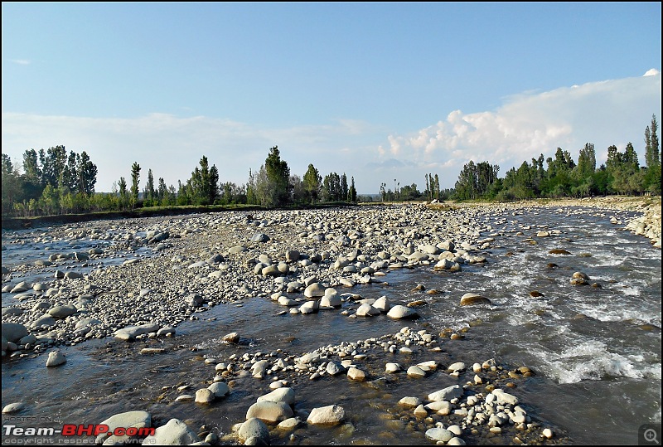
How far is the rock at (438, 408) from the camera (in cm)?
485.5
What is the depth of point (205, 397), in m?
5.340
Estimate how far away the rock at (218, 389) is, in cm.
549.0
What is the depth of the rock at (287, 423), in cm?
469.5
